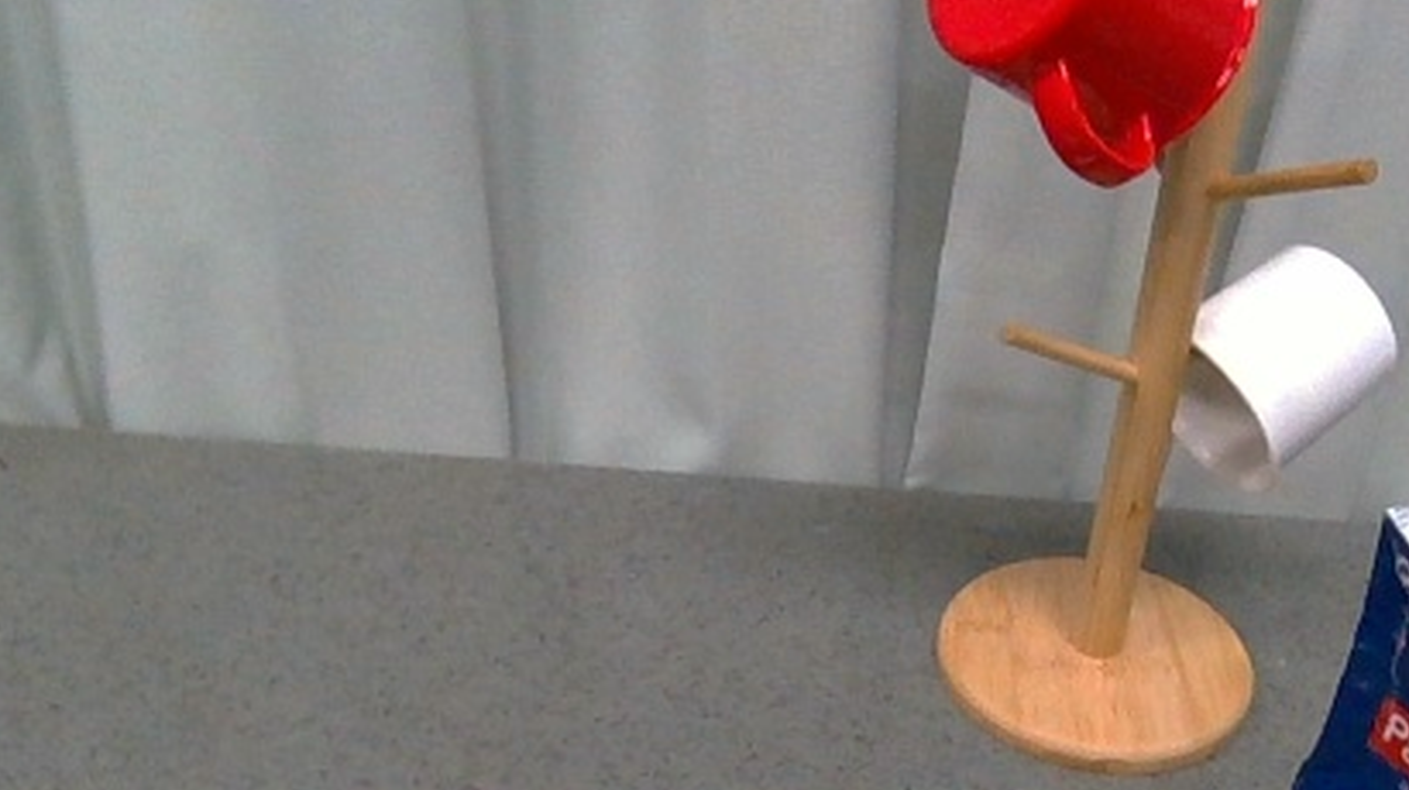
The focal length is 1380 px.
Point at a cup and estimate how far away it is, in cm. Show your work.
Pixel: (1297, 341)
Edges: (1187, 446), (1357, 276)
Apparent span = sqrt((1357 - 1187)^2 + (446 - 276)^2) = 240 px
Physical span: about 9.2 cm
Depth = focal length * physical span / apparent span = 1380 * 9.2 / 240 = 52.9 cm
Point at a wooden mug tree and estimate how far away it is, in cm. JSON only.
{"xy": [1091, 661], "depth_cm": 56.1}
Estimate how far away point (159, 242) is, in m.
0.635
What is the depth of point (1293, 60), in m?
0.552
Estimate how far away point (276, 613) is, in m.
0.573
